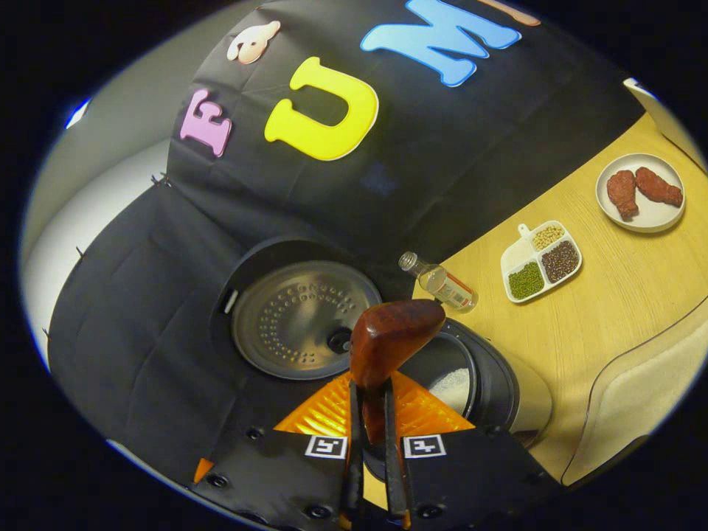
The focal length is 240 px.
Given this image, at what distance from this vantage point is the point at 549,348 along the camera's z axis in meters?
0.239

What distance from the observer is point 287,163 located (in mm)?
703

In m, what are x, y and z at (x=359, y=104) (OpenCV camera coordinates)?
(0.003, -0.482, 0.485)

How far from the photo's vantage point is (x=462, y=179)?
54.7cm

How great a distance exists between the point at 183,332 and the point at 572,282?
3.913 ft

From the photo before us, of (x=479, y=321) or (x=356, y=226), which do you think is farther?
(x=356, y=226)

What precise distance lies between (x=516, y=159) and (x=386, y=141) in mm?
352

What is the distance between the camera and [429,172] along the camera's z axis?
1.868ft

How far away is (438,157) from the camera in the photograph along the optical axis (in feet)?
1.751

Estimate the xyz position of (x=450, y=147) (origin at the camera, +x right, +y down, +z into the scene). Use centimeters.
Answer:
(24.1, -35.0, 50.3)

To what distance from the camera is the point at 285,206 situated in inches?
32.36

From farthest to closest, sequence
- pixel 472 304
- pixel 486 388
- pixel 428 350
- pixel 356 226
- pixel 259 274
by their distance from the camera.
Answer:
pixel 356 226 > pixel 472 304 > pixel 428 350 > pixel 259 274 > pixel 486 388

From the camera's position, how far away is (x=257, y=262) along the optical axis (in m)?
0.226

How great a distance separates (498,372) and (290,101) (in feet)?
2.768

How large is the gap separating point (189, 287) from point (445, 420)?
1079mm

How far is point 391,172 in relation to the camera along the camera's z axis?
1.998 feet

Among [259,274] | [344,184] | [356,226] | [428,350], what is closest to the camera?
[259,274]

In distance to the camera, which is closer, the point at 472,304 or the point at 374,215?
the point at 472,304

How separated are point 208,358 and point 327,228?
746 millimetres

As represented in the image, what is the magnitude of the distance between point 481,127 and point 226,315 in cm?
67.2

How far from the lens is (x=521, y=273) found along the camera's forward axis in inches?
15.18

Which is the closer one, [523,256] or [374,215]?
[523,256]

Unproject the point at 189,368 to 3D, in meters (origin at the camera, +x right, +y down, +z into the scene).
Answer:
(-0.660, 0.448, 0.676)
